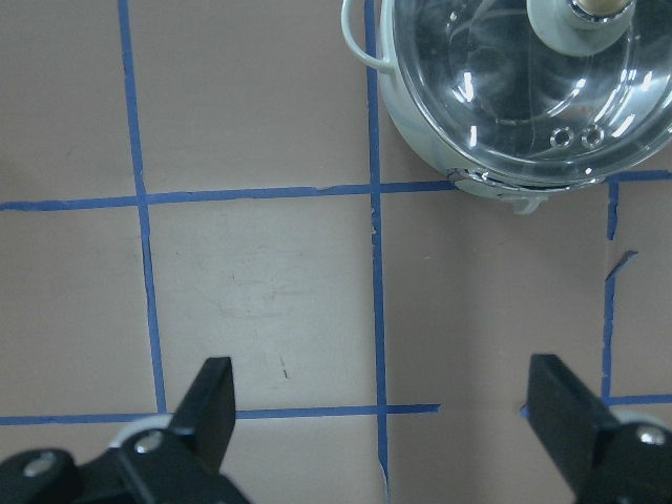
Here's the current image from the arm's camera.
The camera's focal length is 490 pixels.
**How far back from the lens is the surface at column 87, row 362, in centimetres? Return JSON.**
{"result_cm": 52.8}

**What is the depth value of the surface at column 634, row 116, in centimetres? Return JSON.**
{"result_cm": 37.6}

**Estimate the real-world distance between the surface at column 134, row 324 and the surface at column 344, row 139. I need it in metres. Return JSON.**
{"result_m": 0.295}

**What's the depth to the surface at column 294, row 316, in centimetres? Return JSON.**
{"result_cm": 51.7}

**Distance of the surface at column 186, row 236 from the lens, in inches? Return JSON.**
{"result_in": 20.0}

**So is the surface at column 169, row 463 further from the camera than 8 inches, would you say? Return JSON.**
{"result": false}

